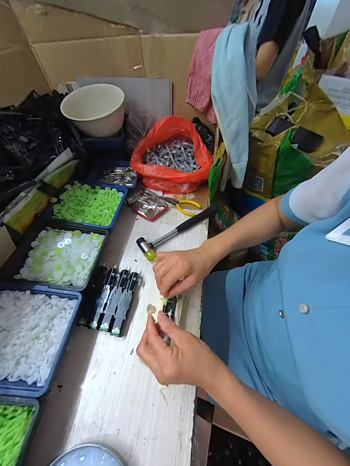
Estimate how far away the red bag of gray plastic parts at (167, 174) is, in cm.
54.1
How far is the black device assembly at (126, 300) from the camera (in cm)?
35.1
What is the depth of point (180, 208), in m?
0.493
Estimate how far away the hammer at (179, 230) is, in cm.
45.1
